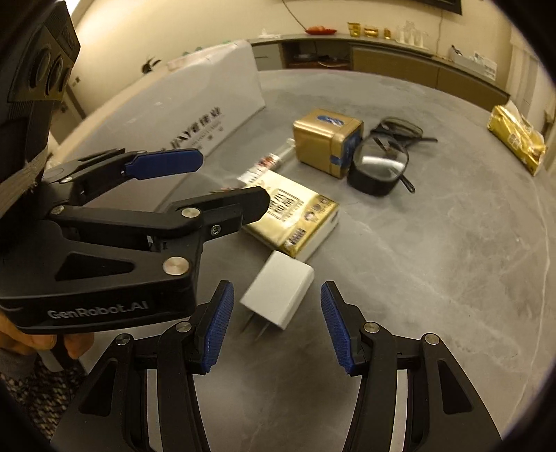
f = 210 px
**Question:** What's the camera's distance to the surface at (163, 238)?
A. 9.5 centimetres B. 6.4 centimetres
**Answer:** B. 6.4 centimetres

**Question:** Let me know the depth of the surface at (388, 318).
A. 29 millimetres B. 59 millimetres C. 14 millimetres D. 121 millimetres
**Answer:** D. 121 millimetres

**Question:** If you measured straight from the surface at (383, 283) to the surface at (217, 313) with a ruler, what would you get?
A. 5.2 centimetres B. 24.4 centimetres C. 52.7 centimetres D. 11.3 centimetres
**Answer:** D. 11.3 centimetres

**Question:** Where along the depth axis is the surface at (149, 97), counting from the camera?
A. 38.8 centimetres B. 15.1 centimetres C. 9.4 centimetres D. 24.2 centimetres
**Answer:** B. 15.1 centimetres

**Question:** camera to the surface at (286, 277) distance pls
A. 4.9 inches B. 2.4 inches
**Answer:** A. 4.9 inches

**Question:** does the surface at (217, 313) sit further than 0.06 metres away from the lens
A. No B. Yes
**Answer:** B. Yes

